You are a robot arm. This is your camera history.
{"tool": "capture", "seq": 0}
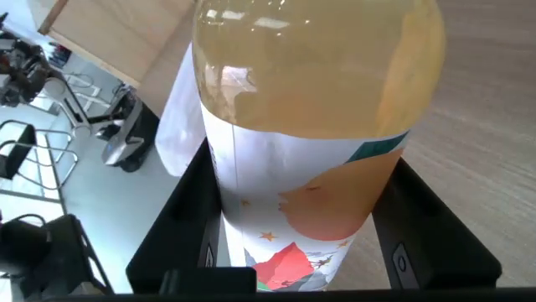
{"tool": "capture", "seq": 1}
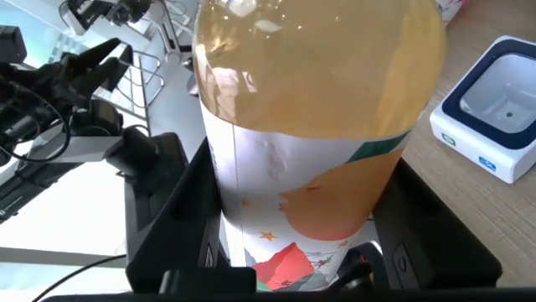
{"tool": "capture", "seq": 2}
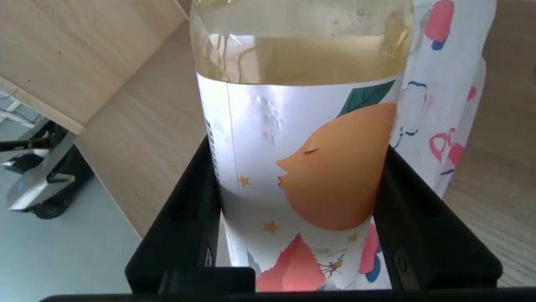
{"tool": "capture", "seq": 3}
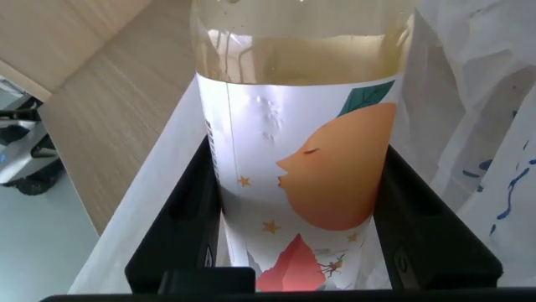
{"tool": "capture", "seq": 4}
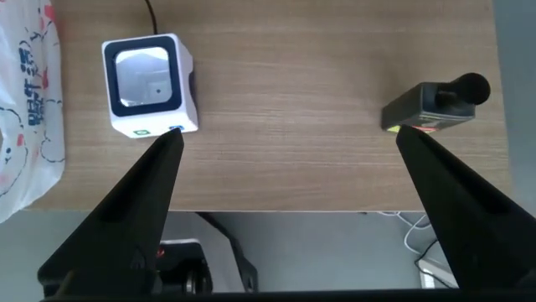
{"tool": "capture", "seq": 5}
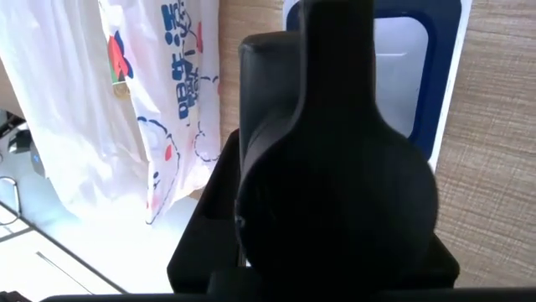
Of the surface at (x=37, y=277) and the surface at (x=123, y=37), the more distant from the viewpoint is the surface at (x=37, y=277).
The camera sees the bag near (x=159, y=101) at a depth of 20.5 centimetres.
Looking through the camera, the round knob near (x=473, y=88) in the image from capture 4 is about 26.1 centimetres away.
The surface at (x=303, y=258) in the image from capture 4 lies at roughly 105.5 centimetres from the camera.
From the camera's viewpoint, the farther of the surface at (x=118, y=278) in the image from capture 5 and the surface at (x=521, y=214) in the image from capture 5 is the surface at (x=118, y=278) in the image from capture 5.
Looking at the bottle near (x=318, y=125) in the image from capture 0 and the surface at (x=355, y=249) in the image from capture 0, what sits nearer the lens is the bottle near (x=318, y=125) in the image from capture 0.
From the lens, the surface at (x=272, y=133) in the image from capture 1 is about 6.4 centimetres away.
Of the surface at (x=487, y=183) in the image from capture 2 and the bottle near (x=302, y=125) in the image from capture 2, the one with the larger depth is the surface at (x=487, y=183) in the image from capture 2.
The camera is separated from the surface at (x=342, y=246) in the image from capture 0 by 10.4 centimetres.
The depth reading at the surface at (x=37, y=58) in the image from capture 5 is 24.5 centimetres.
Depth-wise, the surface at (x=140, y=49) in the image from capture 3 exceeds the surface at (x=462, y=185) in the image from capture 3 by 22.9 centimetres.
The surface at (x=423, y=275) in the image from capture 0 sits 6.9 centimetres from the camera.
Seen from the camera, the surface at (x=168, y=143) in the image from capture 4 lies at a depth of 11.0 centimetres.
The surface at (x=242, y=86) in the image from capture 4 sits 39.6 centimetres from the camera.
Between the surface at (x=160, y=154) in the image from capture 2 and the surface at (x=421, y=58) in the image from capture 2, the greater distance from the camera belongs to the surface at (x=160, y=154) in the image from capture 2.
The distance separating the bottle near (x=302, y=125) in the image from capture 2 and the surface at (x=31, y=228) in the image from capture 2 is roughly 216.3 centimetres.
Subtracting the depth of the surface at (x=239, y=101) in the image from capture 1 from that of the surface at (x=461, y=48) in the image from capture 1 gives 31.0 centimetres.
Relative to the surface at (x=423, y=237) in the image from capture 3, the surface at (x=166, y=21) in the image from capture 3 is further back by 35.0 centimetres.
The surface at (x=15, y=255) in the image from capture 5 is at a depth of 223.5 centimetres.
